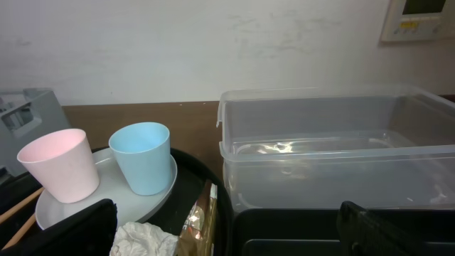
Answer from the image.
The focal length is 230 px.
<question>Suppose the pink cup @ [55, 158] stays put and the light-blue cup @ [135, 142] gets nudged away from it. Seen from the camera, does the light-blue cup @ [135, 142] slide right or left?</question>
<answer>right</answer>
<question>Suppose a fan blew on the white plate @ [136, 206] from the side that faces the centre of the picture. Which way would it get pushed, right or left?</question>
<answer>left</answer>
<question>From the camera's view, which side of the gold-brown wrapper faces away from the pink cup @ [55, 158], left or right, so a sideways reach there won't hit the pink cup @ [55, 158]?</question>
<answer>right</answer>
<question>If the items were listed from top to bottom as they appear in the image, would the gold-brown wrapper come before the light-blue cup @ [135, 142]?</question>
<answer>no</answer>
<question>If the robot was trying to centre the white plate @ [136, 206], did its aim overshoot to the left?</question>
<answer>no</answer>
<question>Is there more horizontal room between the light-blue cup @ [135, 142] and the right edge of the photo than between it and the left edge?</question>
<answer>yes</answer>
